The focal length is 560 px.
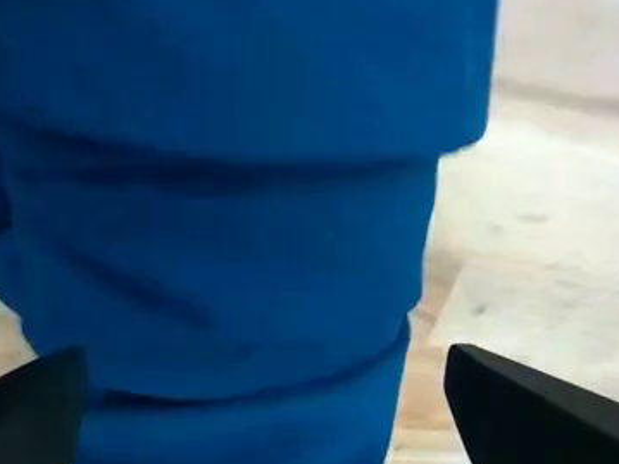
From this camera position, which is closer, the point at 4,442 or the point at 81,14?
the point at 4,442

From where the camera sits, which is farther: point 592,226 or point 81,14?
point 592,226

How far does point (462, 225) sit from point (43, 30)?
0.148m

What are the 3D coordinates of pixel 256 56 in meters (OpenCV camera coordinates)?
(-0.010, -0.032, 0.105)

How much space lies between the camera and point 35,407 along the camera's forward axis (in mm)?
76

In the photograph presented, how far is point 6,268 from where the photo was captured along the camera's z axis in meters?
0.142

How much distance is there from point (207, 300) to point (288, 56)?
53 mm

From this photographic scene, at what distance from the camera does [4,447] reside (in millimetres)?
67

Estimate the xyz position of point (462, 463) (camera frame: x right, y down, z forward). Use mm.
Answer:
(69, 106, 263)

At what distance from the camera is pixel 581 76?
0.610 feet

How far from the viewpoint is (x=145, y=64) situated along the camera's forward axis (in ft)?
0.335

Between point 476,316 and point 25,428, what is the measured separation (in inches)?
7.17

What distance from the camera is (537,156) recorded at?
0.195m

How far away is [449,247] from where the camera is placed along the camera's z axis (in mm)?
206

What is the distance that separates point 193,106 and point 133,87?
0.012 m

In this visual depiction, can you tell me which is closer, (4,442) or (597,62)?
(4,442)

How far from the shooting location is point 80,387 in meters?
0.099

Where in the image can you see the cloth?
[214, 299]
